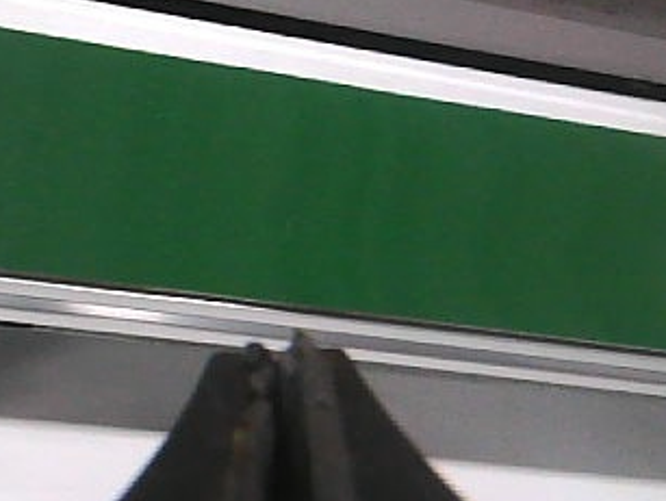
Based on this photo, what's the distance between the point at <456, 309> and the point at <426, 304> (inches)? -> 0.5 in
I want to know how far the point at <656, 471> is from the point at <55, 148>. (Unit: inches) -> 11.0 in
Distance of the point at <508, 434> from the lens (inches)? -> 18.0 in
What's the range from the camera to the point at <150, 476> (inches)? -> 3.5 in
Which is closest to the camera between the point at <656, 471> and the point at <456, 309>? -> the point at <456, 309>
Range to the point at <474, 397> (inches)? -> 18.3 in
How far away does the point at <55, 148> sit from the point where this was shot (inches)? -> 15.7 in
